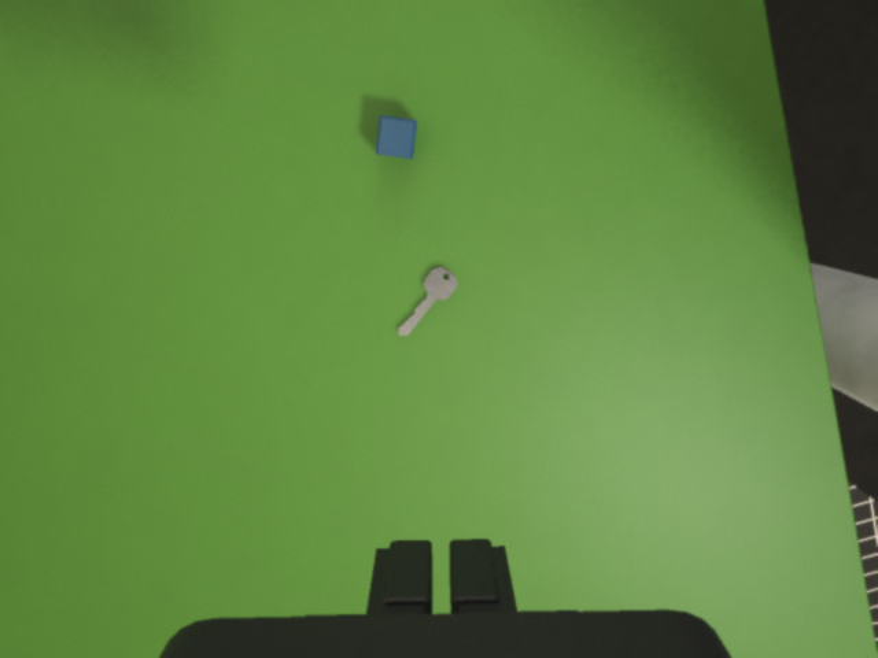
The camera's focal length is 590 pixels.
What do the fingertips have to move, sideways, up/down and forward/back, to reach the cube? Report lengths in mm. left: 21 mm, up: 113 mm, forward: 207 mm
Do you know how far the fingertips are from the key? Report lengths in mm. 227 mm
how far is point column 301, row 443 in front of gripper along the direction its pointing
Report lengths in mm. 231 mm
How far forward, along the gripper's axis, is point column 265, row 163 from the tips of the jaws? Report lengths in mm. 227 mm
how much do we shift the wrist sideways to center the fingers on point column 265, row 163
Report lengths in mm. left: 98 mm
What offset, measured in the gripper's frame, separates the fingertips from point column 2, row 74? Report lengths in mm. left: 239 mm, up: 147 mm, forward: 226 mm
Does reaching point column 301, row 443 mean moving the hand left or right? left
